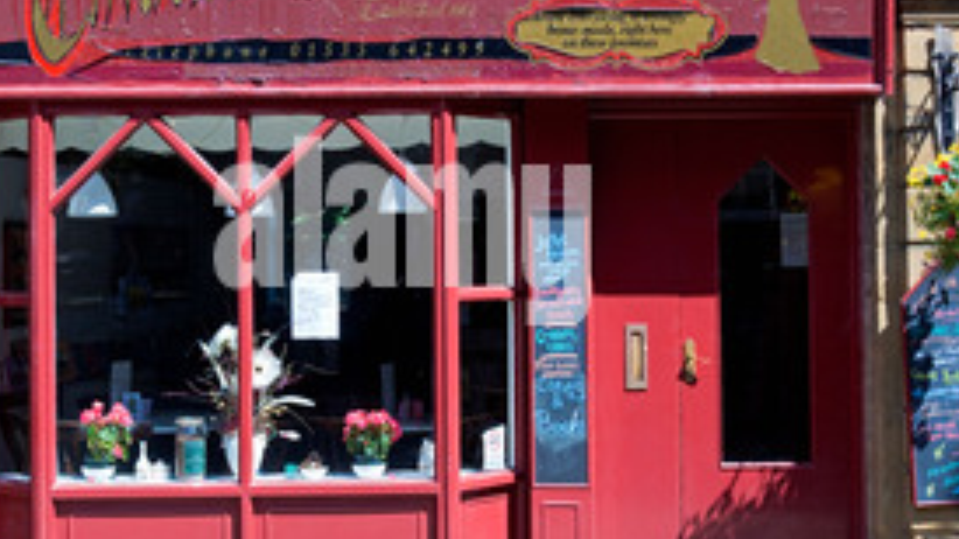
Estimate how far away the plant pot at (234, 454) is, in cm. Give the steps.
Edge pixels: (219, 437), (270, 437)
Actual size ≈ 26.0 cm
Size in pixels = 270 − 219 = 51 px
Focal length ≈ 1390 px
Distance from the camera = focal length × actual size / size in pixels = 1390 × 26.0 / 51 = 708.6 cm
